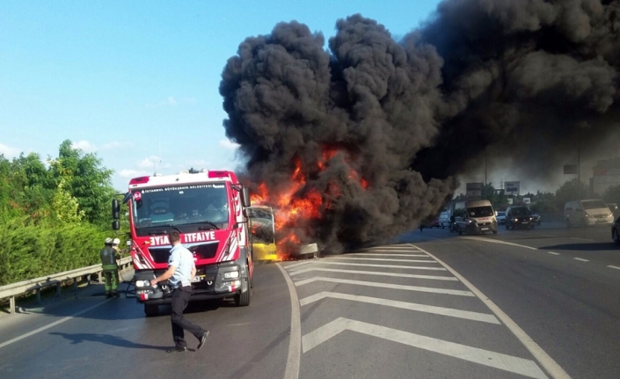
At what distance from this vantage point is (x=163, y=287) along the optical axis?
10688 mm

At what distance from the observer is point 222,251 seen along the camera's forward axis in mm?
10906

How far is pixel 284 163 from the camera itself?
27.8 m

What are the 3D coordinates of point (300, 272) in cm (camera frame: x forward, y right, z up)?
(1850, -31, -262)

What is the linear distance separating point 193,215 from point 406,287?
5.03m

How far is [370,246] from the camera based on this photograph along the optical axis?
104ft

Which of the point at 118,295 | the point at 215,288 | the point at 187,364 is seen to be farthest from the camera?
the point at 118,295

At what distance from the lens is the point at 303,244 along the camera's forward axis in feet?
83.8

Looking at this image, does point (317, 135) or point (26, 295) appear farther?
point (317, 135)

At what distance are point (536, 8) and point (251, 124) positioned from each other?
15608 millimetres

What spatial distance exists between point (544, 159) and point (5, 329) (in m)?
32.7

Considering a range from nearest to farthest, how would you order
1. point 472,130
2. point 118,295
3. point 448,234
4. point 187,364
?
point 187,364
point 118,295
point 472,130
point 448,234

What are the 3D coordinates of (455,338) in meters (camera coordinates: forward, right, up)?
(7.89, 1.97, -2.01)

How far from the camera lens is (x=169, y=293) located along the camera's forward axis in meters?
10.7

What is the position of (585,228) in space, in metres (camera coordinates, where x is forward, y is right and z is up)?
(36.41, 17.18, -2.41)

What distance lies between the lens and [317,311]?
34.3 ft

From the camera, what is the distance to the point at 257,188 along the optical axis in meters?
27.4

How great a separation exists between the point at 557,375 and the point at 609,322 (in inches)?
121

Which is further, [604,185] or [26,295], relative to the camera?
[604,185]

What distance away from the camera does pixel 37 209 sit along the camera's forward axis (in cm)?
2778

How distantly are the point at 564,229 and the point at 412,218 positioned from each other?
1348 centimetres

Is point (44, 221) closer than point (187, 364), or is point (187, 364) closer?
point (187, 364)

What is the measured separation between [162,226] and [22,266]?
22.2ft
